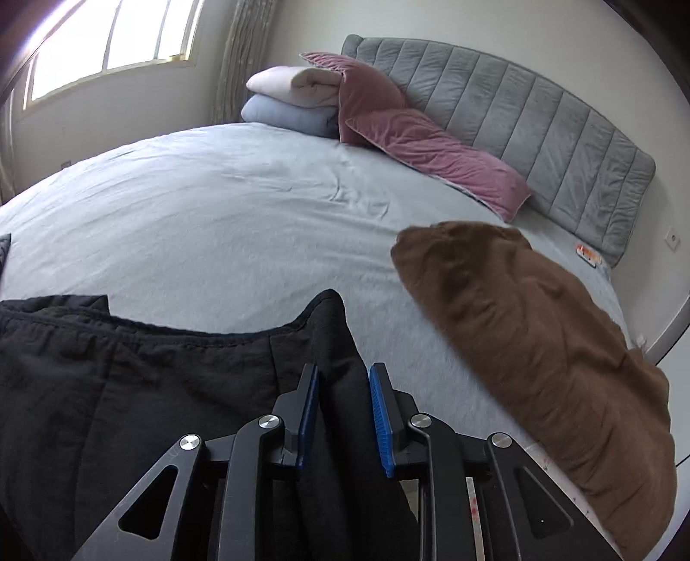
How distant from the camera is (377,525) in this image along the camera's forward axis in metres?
0.082

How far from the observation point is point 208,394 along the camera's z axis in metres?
0.145

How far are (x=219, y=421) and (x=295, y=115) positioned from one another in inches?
42.09

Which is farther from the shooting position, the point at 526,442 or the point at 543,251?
the point at 543,251

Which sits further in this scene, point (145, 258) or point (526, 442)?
point (145, 258)

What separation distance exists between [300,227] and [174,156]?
494mm

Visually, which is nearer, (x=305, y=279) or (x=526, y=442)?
(x=526, y=442)

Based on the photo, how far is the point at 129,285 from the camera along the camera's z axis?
197 mm

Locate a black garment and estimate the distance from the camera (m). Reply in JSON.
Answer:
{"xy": [128, 388], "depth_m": 0.130}

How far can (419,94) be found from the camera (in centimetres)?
91.8

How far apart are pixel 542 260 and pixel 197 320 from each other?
46.4 centimetres

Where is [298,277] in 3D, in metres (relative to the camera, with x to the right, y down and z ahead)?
(-0.047, -0.025, 0.259)

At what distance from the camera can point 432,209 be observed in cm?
51.2

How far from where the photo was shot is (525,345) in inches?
7.52

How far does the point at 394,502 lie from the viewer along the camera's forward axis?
8.8cm

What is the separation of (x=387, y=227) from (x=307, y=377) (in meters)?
0.330

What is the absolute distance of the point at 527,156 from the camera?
78.8cm

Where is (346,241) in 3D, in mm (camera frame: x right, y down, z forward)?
(1, -78, 332)
